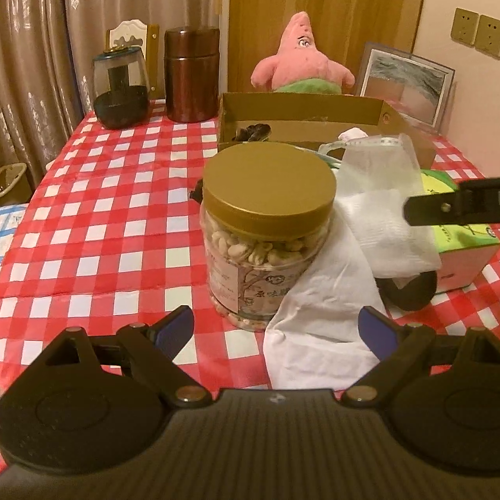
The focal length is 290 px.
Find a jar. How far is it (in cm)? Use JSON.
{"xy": [265, 212], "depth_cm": 16.8}
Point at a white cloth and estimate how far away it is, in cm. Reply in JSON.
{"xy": [313, 347], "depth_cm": 22.0}
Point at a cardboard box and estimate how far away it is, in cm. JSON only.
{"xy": [309, 120], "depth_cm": 55.6}
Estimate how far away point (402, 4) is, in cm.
52.8
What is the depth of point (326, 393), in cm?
6.1
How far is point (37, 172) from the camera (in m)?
1.39
